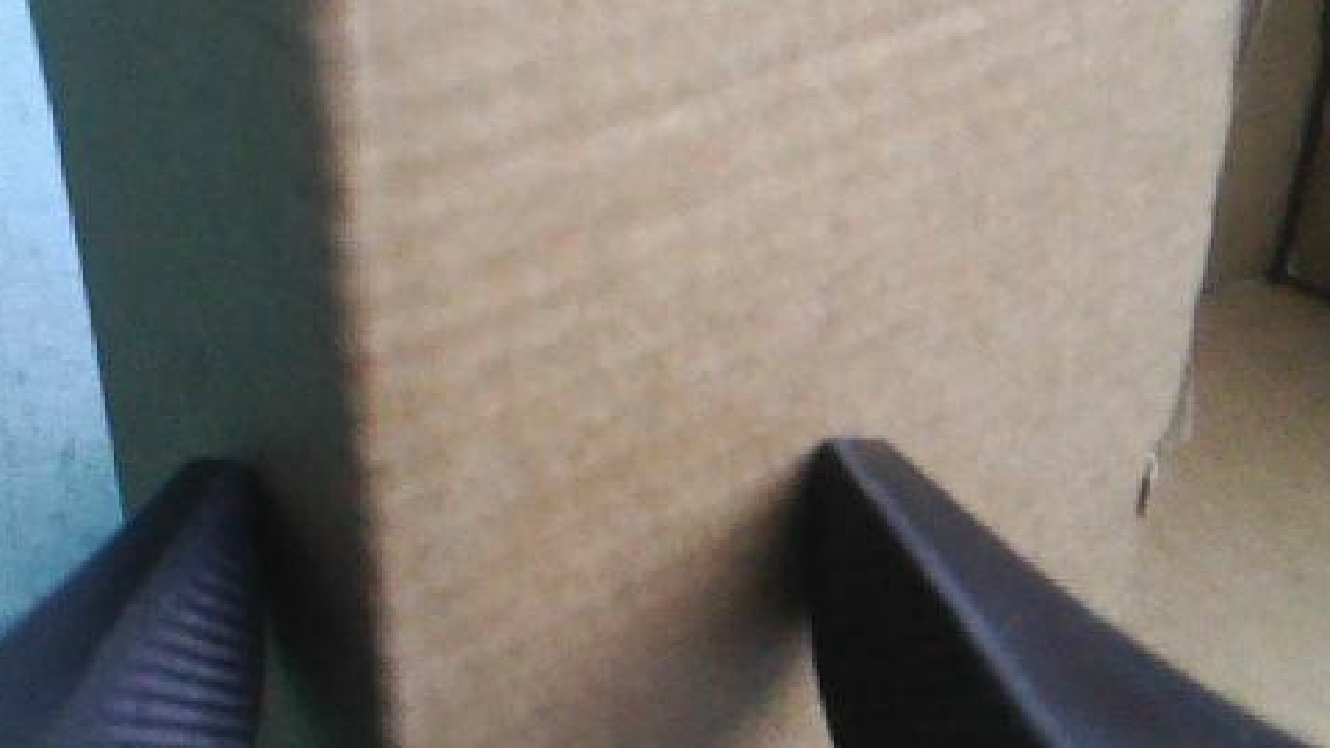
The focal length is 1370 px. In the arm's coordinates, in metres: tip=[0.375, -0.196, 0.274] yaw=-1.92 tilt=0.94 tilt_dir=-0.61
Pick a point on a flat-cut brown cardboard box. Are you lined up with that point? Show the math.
Flat-cut brown cardboard box: pixel (641, 40)
Going straight down, the gripper lands at: (541, 551)
Gap right in the picture ≈ -0.008 m (measured in the arm's xy plane; from this camera angle, the point appears right of the landing spot)
Gap up in the picture ≈ 0.023 m
Picture right, in the arm's axes = (cos(yaw), sin(yaw)) = (cos(-1.92), sin(-1.92)) = (-0.342, -0.940)
Picture up, in the arm's axes = (-sin(yaw), cos(yaw)) = (0.940, -0.342)
Move = gap right · picture right + gap up · picture up = -0.008 · (-0.342, -0.940) + 0.023 · (0.940, -0.342) = (0.024, 0.000) m
New position = tip + move = (0.375, -0.196) + (0.024, 0.000) = (0.399, -0.196) m
Length of the move = √(0.024² + 0.000²) = 0.024 m
Lined up (within 0.02 m)? 0.024 ≥ 0.02, so no
